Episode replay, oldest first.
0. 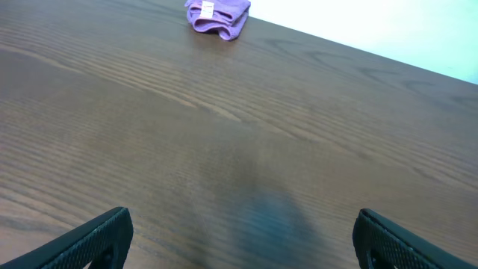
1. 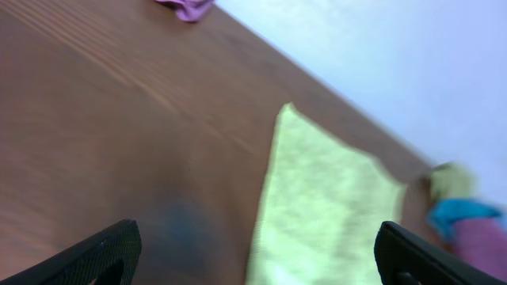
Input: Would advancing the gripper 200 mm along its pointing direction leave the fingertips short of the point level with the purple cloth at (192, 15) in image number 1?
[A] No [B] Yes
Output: [B]
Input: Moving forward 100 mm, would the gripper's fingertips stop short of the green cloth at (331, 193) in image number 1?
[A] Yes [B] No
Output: [A]
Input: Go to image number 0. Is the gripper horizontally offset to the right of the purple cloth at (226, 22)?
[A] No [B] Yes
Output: [B]
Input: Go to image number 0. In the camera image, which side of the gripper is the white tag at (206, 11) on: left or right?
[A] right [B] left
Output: [B]
